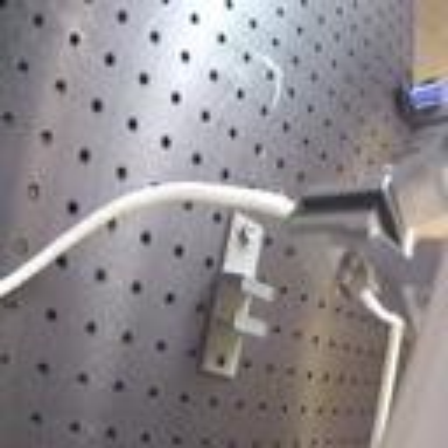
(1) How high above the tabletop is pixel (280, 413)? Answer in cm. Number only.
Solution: 0.0
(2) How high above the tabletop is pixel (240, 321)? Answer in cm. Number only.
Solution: 2.9
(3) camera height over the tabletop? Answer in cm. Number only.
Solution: 22.3
